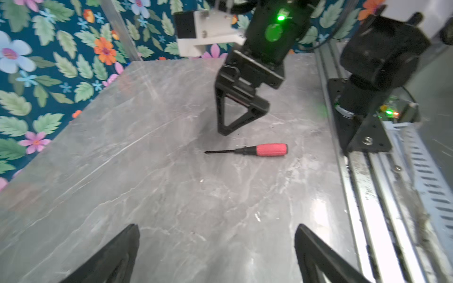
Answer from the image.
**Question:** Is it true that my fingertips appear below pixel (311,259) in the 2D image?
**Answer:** no

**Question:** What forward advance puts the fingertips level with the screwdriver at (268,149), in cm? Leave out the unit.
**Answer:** 19.7

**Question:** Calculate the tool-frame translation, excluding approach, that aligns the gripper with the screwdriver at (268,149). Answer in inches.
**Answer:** right 3.6, down 2.3

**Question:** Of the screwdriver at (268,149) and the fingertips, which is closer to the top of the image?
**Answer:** the screwdriver at (268,149)

